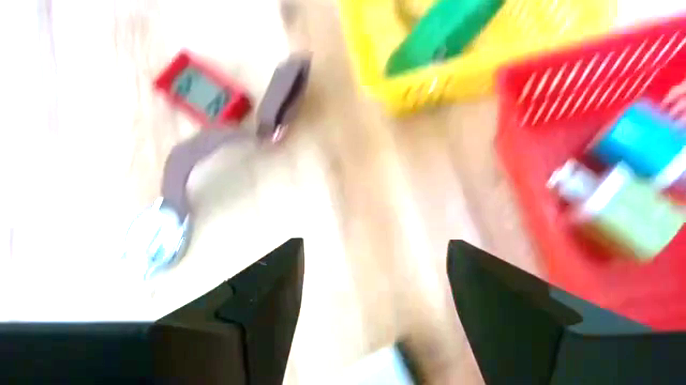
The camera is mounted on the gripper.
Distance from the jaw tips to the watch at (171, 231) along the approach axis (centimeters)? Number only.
9.1
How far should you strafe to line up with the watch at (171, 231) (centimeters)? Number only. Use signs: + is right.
-11.4
